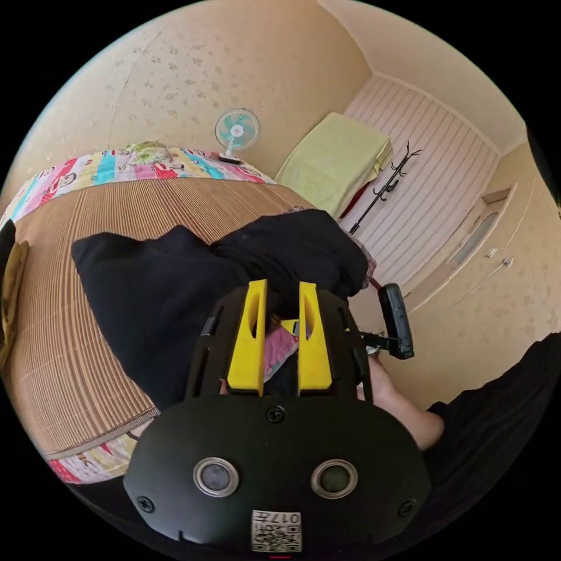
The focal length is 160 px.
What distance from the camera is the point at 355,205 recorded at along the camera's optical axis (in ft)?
6.24

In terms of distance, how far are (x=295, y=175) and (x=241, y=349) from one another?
229.6cm

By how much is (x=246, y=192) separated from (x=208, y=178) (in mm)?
235

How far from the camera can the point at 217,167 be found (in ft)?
3.05

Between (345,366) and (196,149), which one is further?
(196,149)

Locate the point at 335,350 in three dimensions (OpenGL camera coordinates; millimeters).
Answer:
(25, -31, -74)

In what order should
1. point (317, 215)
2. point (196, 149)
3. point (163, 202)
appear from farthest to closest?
1. point (196, 149)
2. point (317, 215)
3. point (163, 202)

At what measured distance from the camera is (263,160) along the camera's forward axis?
5.284 ft

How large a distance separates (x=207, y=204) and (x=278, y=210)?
14.54 inches

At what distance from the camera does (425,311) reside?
104.3 centimetres

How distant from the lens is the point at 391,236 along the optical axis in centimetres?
180.4

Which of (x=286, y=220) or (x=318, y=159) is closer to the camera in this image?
(x=286, y=220)

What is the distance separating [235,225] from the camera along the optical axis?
52.7 cm

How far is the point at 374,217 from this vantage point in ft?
6.03

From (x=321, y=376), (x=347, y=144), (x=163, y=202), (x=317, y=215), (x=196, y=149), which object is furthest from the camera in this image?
(x=347, y=144)

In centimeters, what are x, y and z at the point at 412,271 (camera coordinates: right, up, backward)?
(168.7, 19.4, -174.5)

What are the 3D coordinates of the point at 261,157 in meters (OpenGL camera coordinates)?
(-0.250, 1.490, -1.557)

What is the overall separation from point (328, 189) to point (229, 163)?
3.759 ft

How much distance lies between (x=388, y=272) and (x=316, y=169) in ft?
5.33

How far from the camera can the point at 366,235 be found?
1.96 m

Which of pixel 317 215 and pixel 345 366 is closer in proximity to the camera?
pixel 345 366

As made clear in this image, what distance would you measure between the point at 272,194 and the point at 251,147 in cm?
103.1

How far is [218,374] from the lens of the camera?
0.06 m
